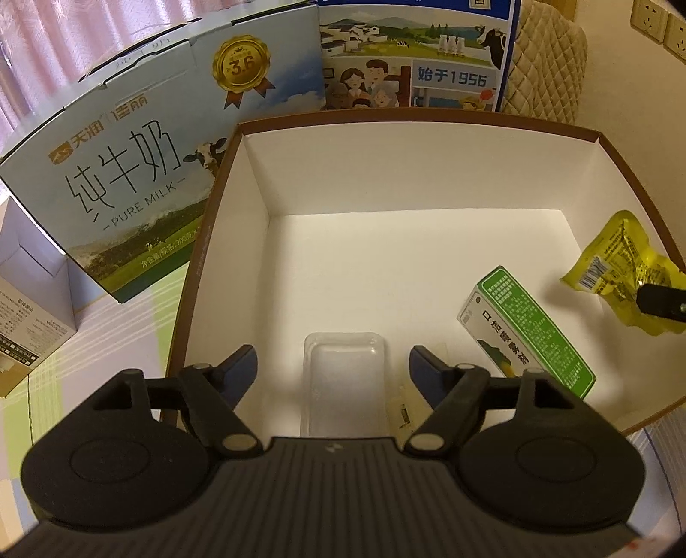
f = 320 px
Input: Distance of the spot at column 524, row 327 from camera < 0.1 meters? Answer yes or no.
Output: no
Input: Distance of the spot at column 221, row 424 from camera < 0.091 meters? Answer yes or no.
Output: yes
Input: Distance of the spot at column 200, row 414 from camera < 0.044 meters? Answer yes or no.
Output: no
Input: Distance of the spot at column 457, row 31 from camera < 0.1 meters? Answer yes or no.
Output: no
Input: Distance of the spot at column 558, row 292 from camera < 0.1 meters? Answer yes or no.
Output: no
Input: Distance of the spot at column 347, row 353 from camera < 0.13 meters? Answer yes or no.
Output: no
